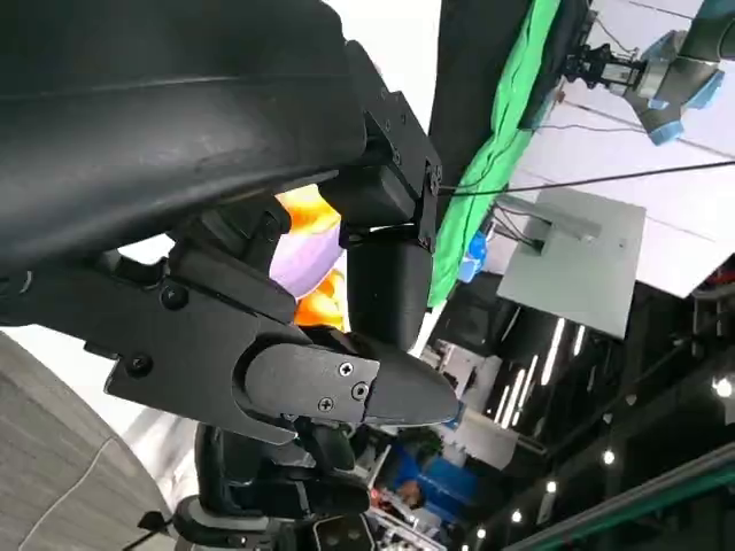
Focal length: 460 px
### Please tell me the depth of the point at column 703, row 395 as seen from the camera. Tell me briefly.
Looking through the camera, the point at column 703, row 395 is about 2594 millimetres away.

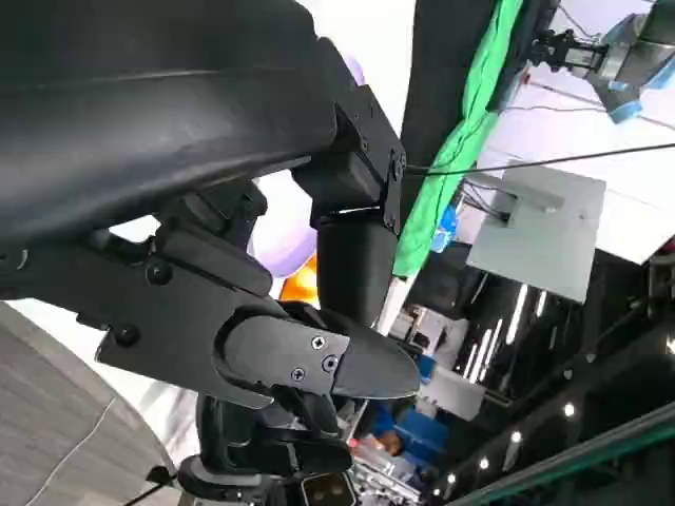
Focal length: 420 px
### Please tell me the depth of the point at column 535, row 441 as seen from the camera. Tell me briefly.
Looking through the camera, the point at column 535, row 441 is about 3662 millimetres away.

